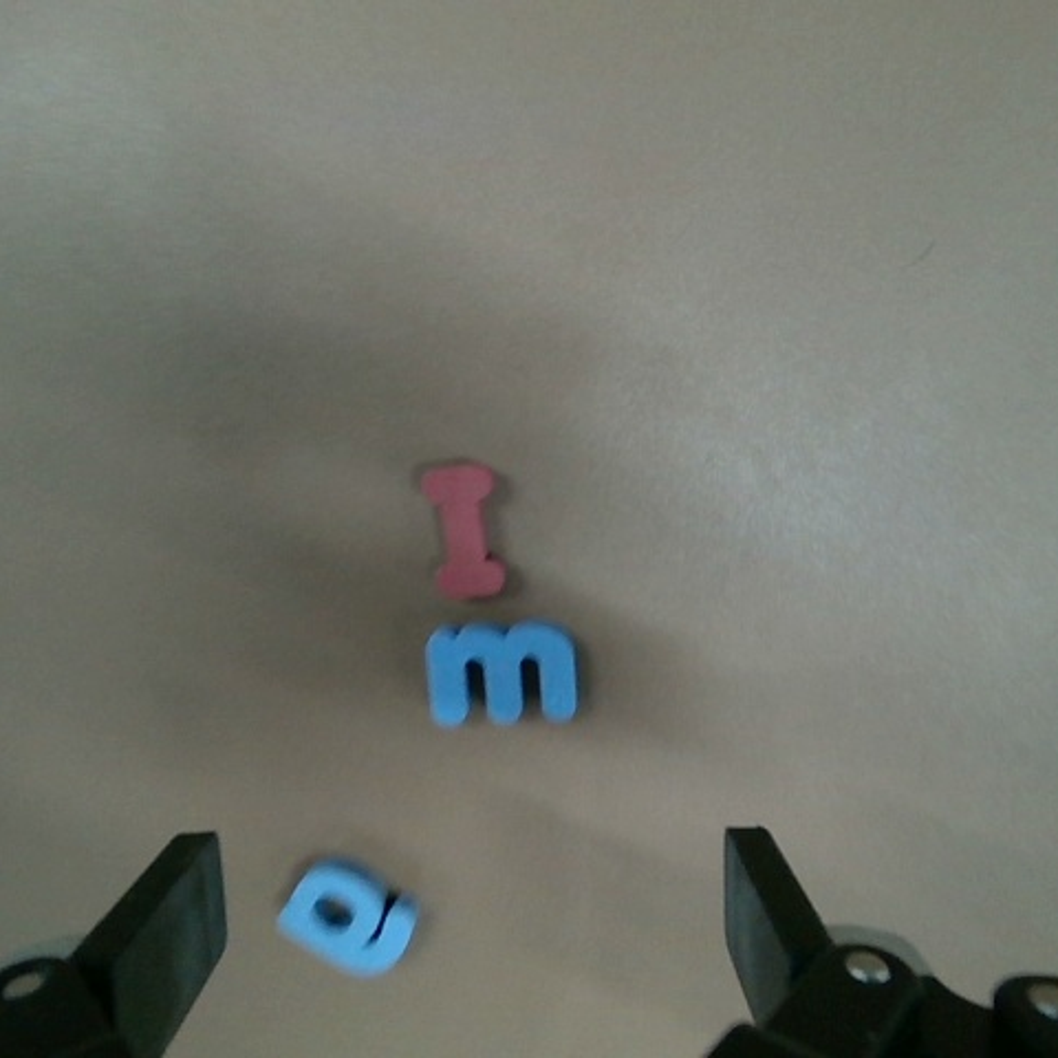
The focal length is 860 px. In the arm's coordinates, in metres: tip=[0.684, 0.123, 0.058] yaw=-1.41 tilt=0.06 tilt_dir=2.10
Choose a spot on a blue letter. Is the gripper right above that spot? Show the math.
Blue letter: pixel (534, 640)
Going straight down, the gripper lands at: (501, 730)
Error right in the image ~ 0.010 m
Error up in the image ~ 0.028 m
Image right, in the arm's axes = (cos(yaw), sin(yaw)) = (cos(-1.41), sin(-1.41)) = (0.160, -0.987)
Image up, in the arm's axes = (-sin(yaw), cos(yaw)) = (0.987, 0.160)
Move = error right * image right + error up * image up = 0.010 * (0.160, -0.987) + 0.028 * (0.987, 0.160) = (0.029, -0.005) m
New position = tip + move = (0.684, 0.123) + (0.029, -0.005) = (0.713, 0.118) m
Distance to move = sqrt(0.029**2 + (-0.005)**2) = 0.029 m
Lined up (within 0.02 m)? 0.029 >= 0.02, so no
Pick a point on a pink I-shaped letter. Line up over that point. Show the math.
Pink I-shaped letter: pixel (470, 574)
Going straight down, the gripper lands at: (501, 730)
Error right in the image ~ -0.005 m
Error up in the image ~ 0.043 m
Image right, in the arm's axes = (cos(yaw), sin(yaw)) = (cos(-1.41), sin(-1.41)) = (0.160, -0.987)
Image up, in the arm's axes = (-sin(yaw), cos(yaw)) = (0.987, 0.160)
Move = error right * image right + error up * image up = -0.005 * (0.160, -0.987) + 0.043 * (0.987, 0.160) = (0.042, 0.012) m
New position = tip + move = (0.684, 0.123) + (0.042, 0.012) = (0.726, 0.135) m
Distance to move = sqrt(0.042**2 + 0.012**2) = 0.044 m
Lined up already (within 0.02 m)? 0.044 >= 0.02, so no
